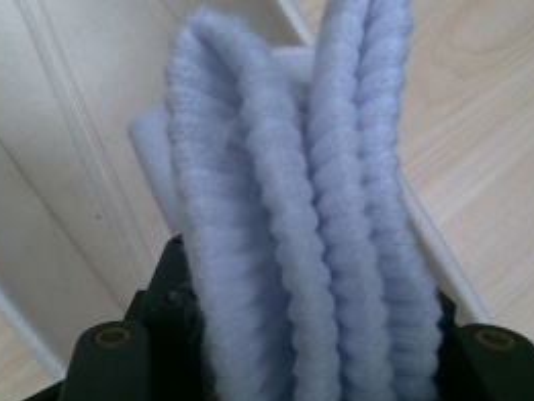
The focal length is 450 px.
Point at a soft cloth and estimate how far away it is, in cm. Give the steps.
Location: (316, 285)
Edge pixels: (191, 262), (411, 239)
Size in the image = sqrt((411 - 191)**2 + (262 - 239)**2) = 221 px
Actual size ~ 3.6 cm
Depth = focal length * actual size / size in the image = 450 * 3.6 / 221 = 7.3 cm
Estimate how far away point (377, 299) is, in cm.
7.2
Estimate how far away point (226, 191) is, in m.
0.075
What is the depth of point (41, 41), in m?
0.199
